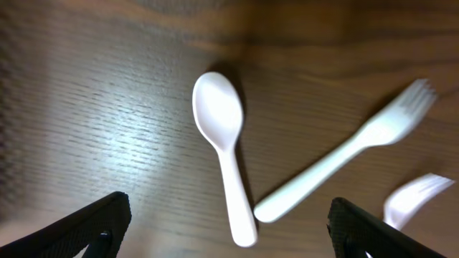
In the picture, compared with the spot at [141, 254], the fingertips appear higher.
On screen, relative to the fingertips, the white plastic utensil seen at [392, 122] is higher.
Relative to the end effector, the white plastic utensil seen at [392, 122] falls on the right.
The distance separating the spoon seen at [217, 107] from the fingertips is 80mm.
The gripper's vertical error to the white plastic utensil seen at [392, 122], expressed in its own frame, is 7mm up.
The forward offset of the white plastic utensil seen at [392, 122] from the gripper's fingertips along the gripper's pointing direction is 78mm.
